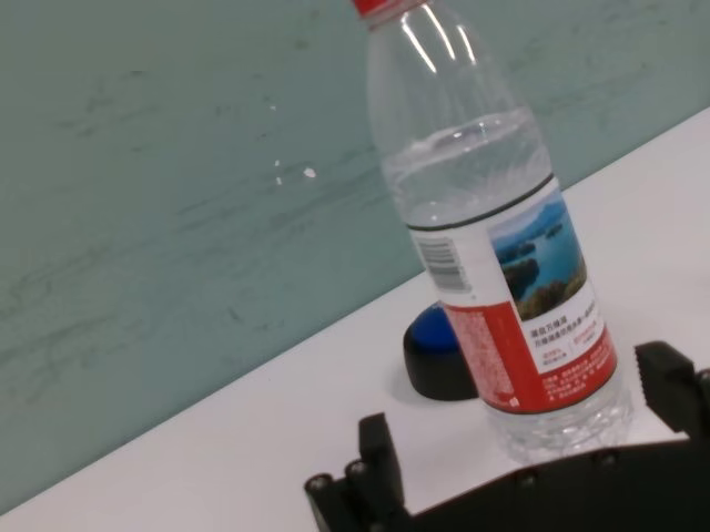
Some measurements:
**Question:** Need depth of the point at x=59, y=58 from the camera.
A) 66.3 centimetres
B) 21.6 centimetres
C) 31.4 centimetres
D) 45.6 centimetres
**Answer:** D

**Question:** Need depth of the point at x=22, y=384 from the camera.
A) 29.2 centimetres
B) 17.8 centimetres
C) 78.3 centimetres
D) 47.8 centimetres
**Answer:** D

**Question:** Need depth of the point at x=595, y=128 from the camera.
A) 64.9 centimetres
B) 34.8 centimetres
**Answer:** A

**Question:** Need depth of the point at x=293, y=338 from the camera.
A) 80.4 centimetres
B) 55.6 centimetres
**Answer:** B

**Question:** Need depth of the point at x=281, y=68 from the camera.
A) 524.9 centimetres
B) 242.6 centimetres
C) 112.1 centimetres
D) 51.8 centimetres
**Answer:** D

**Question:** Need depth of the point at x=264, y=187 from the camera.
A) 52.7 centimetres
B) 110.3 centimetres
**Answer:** A

